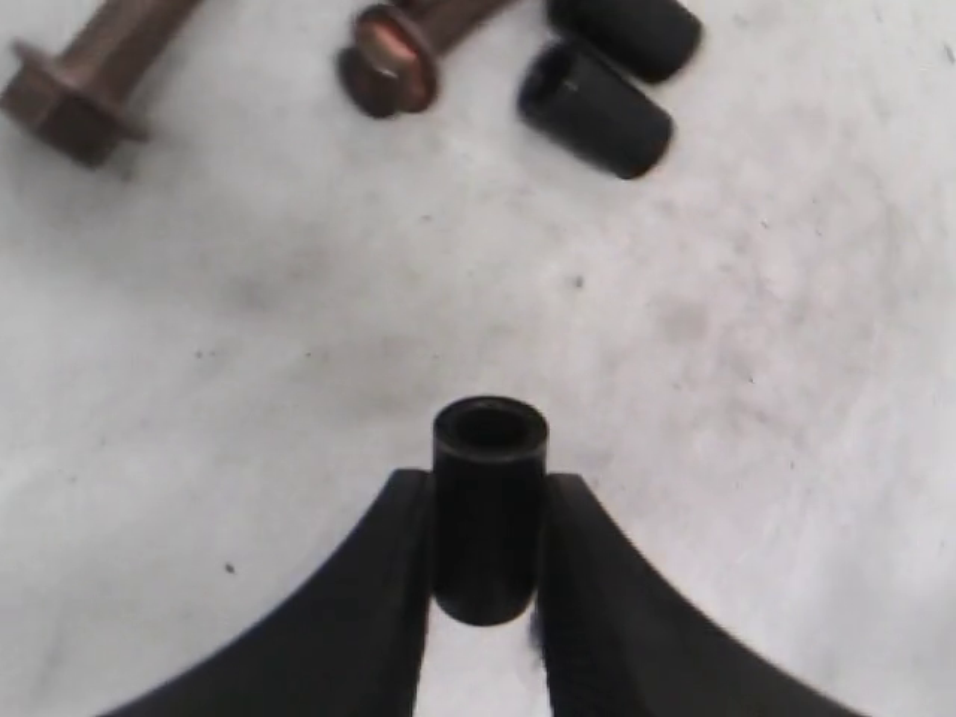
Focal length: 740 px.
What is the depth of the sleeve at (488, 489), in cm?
11.7
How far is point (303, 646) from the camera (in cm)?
7.0
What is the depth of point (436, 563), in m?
0.11
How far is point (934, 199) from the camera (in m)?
0.27
